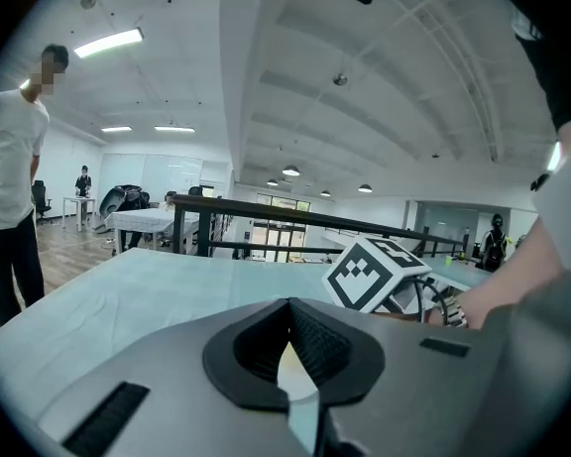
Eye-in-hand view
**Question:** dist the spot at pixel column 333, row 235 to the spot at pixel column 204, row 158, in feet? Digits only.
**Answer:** 18.8

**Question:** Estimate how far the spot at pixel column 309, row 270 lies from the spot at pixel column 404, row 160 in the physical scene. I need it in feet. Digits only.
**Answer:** 19.3

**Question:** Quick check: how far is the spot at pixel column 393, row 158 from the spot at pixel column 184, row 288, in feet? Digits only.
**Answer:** 20.0

